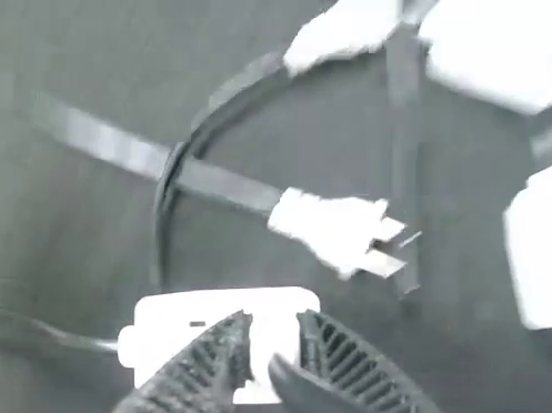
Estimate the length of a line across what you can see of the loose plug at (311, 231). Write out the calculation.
Physical size ≈ 4.7 cm
Endpoints: (267, 226), (384, 241)
Apparent size = √((384 − 267)² + (241 − 226)²) = 118 px
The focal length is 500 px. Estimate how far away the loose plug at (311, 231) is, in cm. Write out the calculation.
Distance from the camera = focal length × physical size ÷ apparent size = 500 × 4.7 ÷ 118 = 19.9 cm
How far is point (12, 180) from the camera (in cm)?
21.4
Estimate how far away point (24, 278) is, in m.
0.205
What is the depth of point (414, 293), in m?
0.195
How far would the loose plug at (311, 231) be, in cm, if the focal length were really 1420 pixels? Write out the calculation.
Distance from the camera = focal length × physical size ÷ apparent size = 1420 × 4.7 ÷ 118 = 56.6 cm
